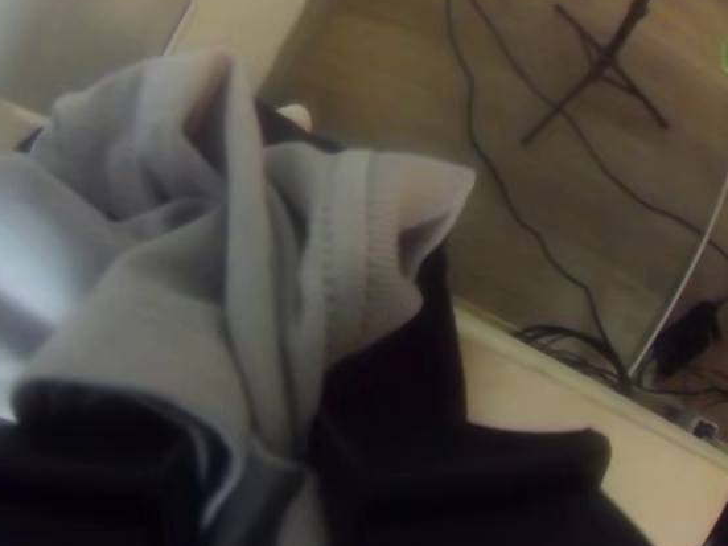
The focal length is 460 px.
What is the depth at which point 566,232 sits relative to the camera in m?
1.030

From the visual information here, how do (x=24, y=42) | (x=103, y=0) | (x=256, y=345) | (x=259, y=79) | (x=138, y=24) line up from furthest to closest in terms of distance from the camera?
(x=259, y=79) > (x=138, y=24) > (x=103, y=0) > (x=24, y=42) > (x=256, y=345)

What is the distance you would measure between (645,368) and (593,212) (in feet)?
1.373

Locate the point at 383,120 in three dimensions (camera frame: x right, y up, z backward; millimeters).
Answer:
(58, 370, -1078)

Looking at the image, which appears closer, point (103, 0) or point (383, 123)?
point (103, 0)

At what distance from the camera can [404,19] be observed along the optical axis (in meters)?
1.067

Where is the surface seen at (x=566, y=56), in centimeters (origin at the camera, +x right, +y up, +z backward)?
(56.3, 54.6, -101.7)

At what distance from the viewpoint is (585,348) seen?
102.5 centimetres

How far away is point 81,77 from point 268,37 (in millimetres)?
537

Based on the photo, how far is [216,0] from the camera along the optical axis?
0.691 m

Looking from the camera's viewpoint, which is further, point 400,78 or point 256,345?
point 400,78

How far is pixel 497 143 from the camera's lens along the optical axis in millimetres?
1048

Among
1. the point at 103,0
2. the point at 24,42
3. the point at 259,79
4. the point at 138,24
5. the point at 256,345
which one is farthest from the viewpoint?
the point at 259,79

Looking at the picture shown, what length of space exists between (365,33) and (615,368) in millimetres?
1064

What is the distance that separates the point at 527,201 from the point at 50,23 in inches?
40.02

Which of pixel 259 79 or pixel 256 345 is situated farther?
pixel 259 79

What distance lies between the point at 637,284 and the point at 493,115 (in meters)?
0.557

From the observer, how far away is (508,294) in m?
1.049

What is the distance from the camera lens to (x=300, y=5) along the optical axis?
0.990 metres

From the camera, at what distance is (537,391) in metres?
0.162

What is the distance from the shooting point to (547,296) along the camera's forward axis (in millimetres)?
1038

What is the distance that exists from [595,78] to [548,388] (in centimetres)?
114.4

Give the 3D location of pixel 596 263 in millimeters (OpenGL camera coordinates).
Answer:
(582, 16, -1019)
